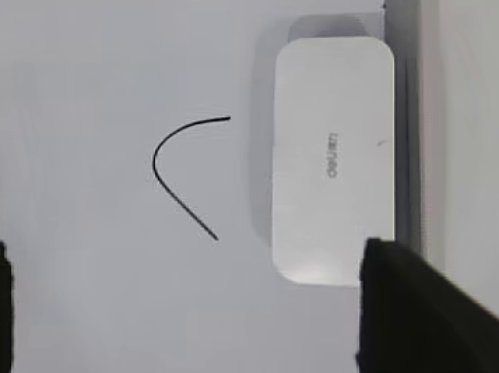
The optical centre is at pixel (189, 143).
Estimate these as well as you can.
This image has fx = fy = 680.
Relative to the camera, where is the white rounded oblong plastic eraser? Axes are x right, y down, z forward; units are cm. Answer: (7.5, -0.7, 35.6)
